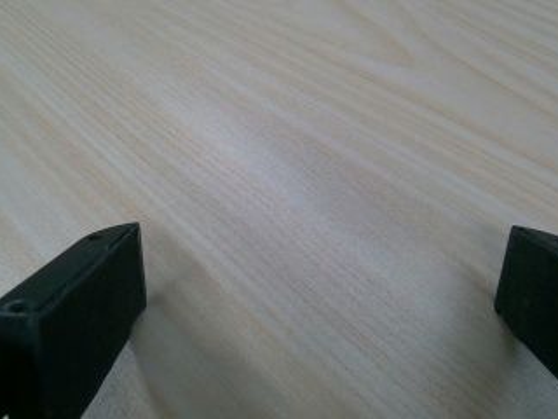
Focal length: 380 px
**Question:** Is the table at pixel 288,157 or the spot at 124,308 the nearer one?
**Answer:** spot at 124,308

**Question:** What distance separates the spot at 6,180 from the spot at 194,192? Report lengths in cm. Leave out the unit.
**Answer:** 5.9

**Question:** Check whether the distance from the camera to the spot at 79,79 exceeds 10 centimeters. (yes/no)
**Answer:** yes

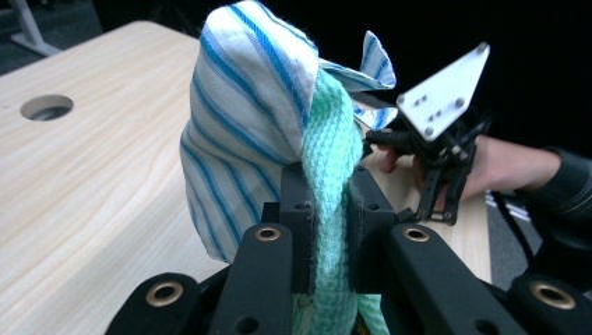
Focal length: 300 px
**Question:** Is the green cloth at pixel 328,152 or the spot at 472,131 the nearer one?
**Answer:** green cloth at pixel 328,152

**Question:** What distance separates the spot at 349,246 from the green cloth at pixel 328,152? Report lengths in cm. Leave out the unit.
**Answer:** 2.9

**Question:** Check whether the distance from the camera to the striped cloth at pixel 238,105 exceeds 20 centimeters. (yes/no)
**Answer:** no

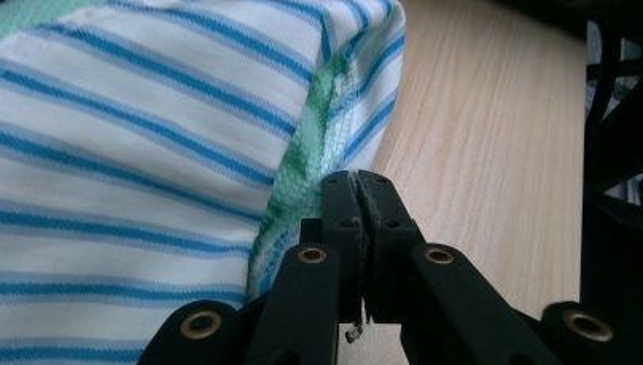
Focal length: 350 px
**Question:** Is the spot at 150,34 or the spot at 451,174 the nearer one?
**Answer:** spot at 150,34

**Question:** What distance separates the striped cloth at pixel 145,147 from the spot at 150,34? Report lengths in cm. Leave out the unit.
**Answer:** 3.0

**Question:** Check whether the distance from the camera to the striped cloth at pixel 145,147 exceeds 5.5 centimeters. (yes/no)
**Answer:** yes

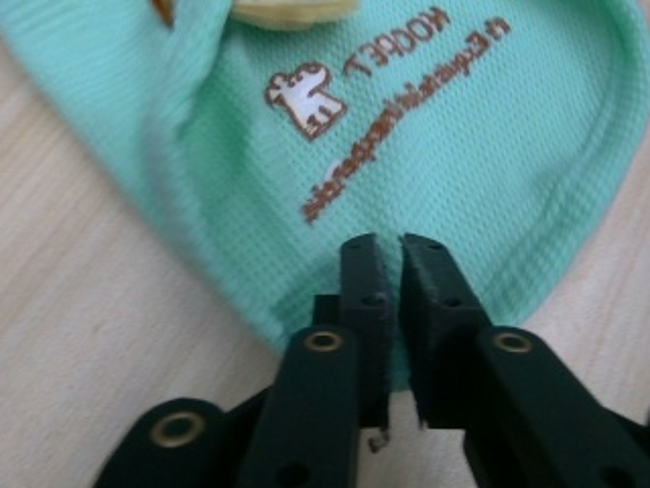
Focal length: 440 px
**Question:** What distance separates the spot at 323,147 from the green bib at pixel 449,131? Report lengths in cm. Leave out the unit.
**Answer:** 3.5

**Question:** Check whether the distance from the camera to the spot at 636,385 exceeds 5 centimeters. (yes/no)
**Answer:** yes

